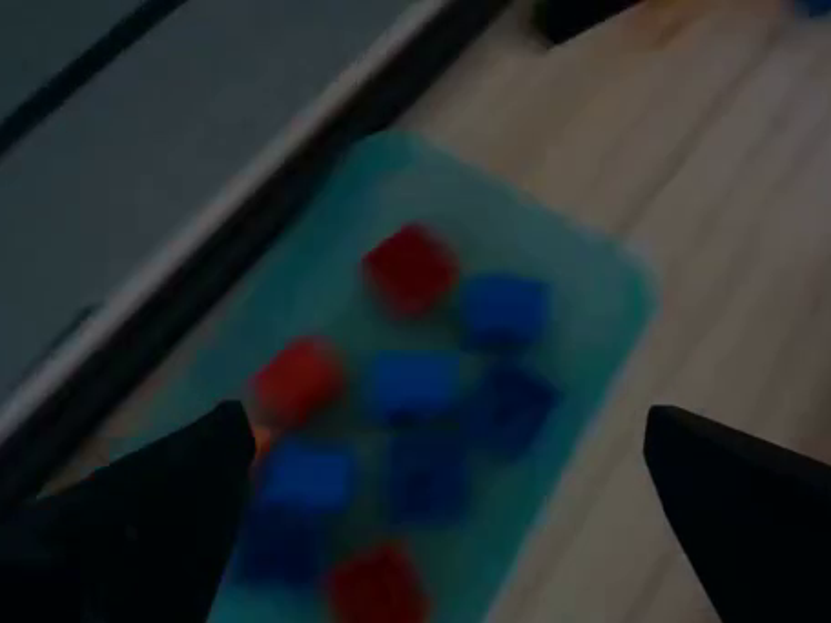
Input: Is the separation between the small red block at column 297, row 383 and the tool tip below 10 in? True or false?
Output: true
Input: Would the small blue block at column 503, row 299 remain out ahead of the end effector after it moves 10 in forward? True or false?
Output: false
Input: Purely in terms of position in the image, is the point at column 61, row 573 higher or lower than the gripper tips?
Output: lower
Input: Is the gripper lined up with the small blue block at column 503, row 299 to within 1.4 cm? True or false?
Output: false
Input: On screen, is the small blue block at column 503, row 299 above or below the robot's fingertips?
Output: above
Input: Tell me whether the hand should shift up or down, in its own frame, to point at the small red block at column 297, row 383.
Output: down
